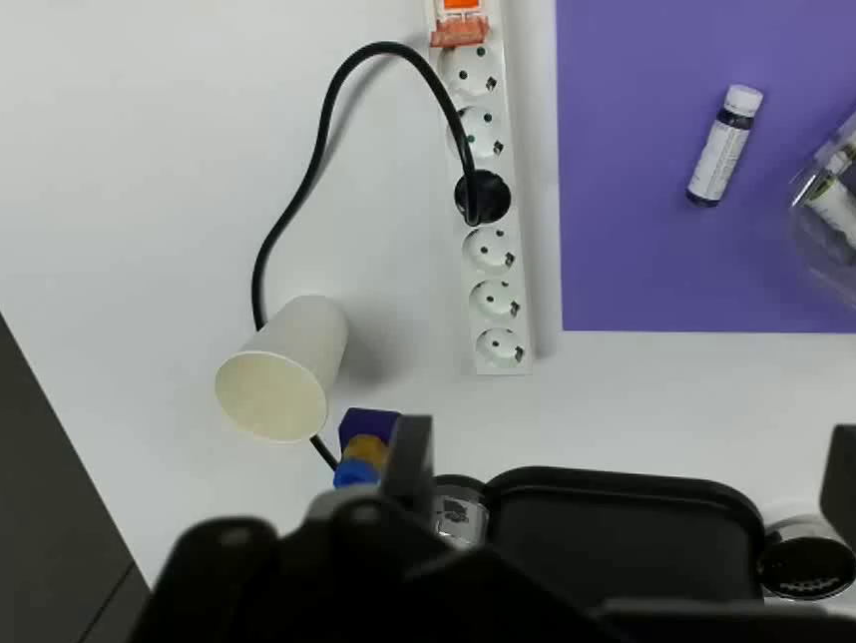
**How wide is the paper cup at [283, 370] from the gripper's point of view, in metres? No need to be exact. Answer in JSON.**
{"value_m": 0.07}

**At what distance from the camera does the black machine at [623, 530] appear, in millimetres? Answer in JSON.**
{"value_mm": 665}

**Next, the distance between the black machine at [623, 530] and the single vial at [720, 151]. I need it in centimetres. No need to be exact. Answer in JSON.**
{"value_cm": 35}

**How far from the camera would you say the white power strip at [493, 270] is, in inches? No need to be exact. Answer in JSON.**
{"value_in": 22}

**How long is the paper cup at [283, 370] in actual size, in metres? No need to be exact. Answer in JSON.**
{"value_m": 0.12}

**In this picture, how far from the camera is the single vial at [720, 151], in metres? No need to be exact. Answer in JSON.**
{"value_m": 0.48}

